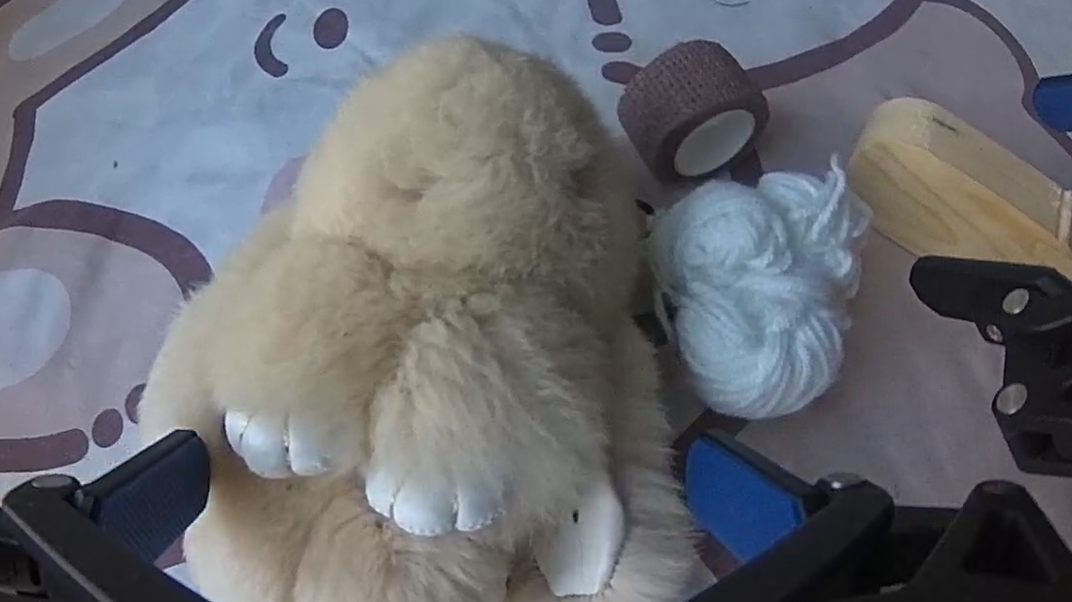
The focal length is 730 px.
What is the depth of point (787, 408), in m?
0.168
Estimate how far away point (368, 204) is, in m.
0.144
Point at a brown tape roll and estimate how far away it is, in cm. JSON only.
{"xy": [690, 109], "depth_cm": 19.7}
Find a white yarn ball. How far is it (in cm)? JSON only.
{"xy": [760, 271], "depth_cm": 16.6}
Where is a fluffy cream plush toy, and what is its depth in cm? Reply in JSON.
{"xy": [413, 376], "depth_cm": 13.1}
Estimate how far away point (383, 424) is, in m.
0.131
